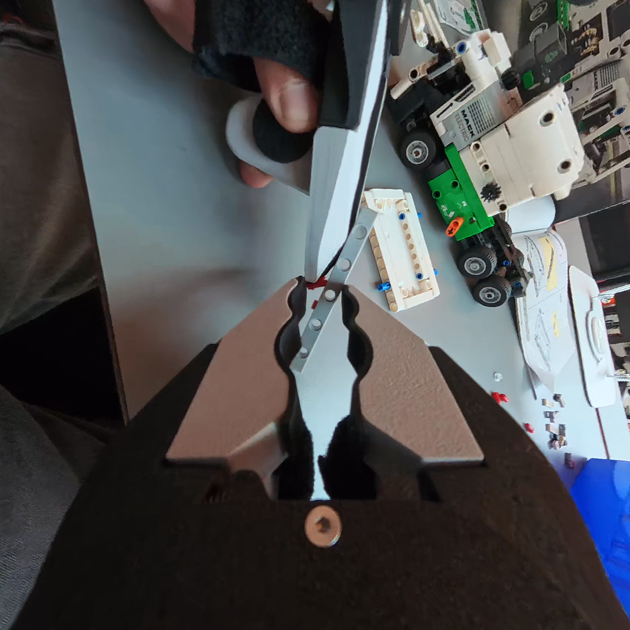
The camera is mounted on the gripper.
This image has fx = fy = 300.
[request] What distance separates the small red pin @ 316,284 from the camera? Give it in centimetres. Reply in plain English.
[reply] It's roughly 14.8 centimeters from the lens.
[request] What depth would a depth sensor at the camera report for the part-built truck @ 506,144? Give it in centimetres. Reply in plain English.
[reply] Depth: 20.0 centimeters.
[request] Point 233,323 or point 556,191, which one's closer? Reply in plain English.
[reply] That's point 233,323.
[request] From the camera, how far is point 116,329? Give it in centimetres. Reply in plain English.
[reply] It's about 12.1 centimeters away.
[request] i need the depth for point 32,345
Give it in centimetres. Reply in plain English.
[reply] 30.4 centimeters.
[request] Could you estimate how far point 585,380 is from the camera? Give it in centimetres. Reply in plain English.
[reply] Around 43.3 centimeters.
